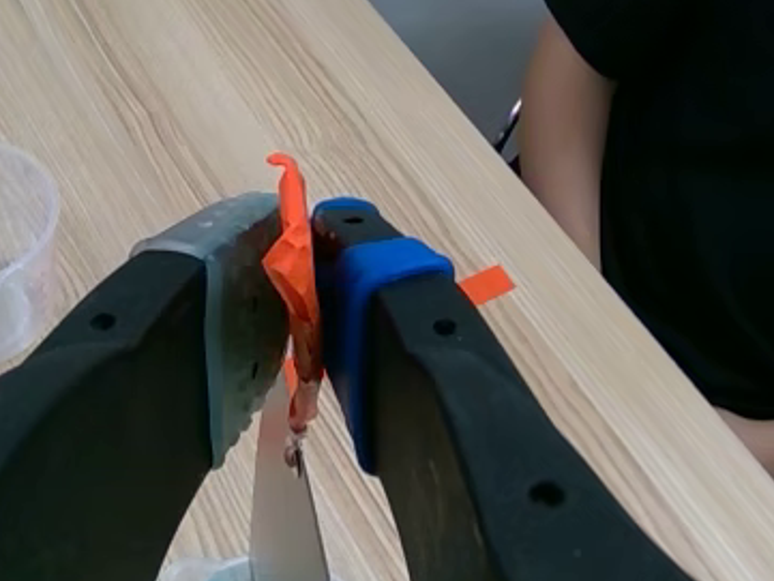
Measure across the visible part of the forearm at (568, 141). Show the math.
Real size ≈ 7.5 cm
Edge pixels: (520, 138), (604, 144)
Apparent size = √((604 - 520)² + (144 - 138)²) = 84 px
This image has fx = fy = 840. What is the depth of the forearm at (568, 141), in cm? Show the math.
Depth = focal length · real size / apparent size = 840 · 7.5 / 84 = 75.0 cm
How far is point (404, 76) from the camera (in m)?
0.64
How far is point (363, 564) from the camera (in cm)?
41.3
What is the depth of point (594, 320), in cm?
54.5
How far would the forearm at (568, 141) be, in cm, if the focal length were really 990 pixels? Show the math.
Depth = focal length · real size / apparent size = 990 · 7.5 / 84 = 88.4 cm
